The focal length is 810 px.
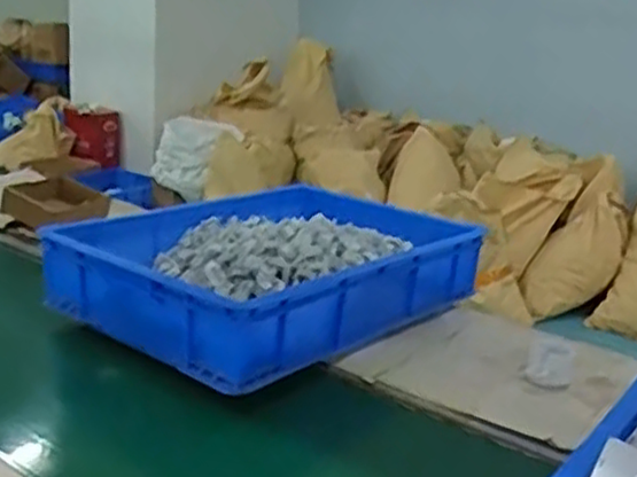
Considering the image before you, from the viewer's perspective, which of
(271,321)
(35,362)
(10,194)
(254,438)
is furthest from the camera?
(10,194)

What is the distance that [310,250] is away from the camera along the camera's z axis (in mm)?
1157

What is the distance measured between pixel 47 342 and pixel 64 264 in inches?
6.28

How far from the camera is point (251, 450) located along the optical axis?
1073 mm

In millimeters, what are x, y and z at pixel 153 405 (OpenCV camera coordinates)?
(-232, 235, 1130)

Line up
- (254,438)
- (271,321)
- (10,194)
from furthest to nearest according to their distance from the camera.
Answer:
1. (10,194)
2. (254,438)
3. (271,321)

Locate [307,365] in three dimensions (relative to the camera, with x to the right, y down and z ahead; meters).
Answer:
(-0.015, 0.165, 1.049)

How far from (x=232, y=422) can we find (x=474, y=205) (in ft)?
6.411

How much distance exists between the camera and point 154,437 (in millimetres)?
1131

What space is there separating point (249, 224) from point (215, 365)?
46.6 centimetres

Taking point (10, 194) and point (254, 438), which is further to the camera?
point (10, 194)

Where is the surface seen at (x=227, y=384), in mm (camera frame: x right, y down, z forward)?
(-108, 175, 962)

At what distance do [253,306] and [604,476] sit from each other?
17.31 inches

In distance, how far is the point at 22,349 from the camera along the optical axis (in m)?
1.170

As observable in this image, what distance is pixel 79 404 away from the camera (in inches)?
45.91

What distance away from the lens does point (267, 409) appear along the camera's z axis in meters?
1.070

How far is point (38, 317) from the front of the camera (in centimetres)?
115.0

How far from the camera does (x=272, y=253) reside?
116.4 cm

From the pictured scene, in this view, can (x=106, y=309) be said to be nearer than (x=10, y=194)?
Yes

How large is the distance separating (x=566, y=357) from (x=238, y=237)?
52.0 centimetres

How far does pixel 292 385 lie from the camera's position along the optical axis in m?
1.061

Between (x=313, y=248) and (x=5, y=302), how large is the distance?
1.461 ft

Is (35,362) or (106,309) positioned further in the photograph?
(35,362)
